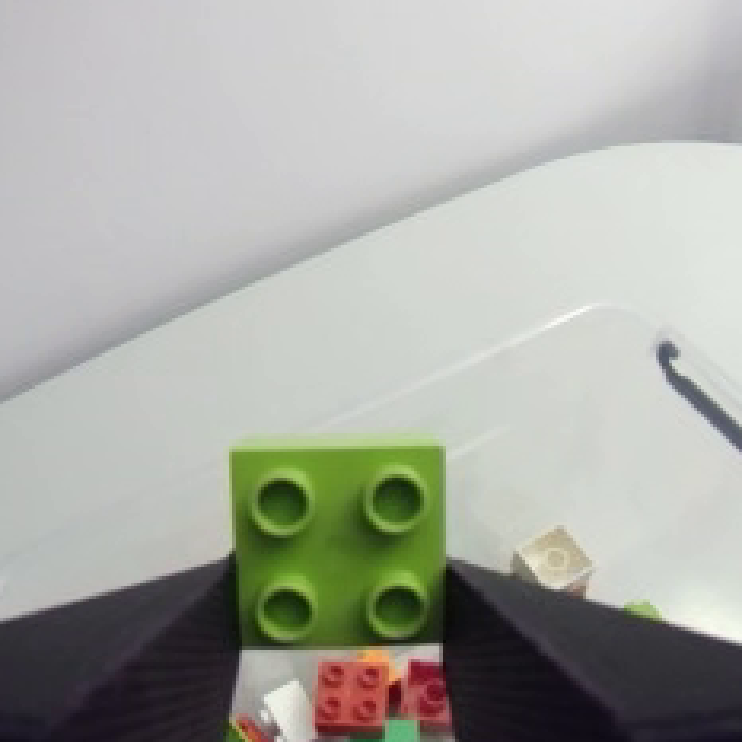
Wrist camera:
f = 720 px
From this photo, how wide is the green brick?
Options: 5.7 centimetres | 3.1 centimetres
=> 3.1 centimetres
